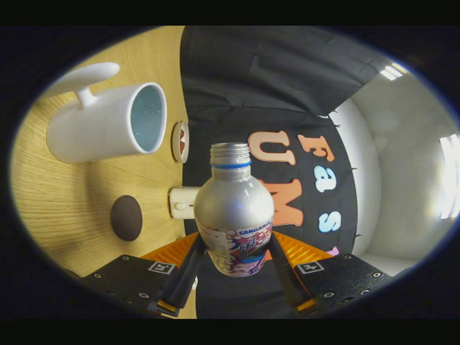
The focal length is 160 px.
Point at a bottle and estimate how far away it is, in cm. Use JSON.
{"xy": [234, 200], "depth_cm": 10.2}
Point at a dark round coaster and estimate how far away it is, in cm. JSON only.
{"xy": [127, 217], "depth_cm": 21.0}
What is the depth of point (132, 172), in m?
0.247
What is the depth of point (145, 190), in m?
0.312
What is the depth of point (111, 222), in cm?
16.3
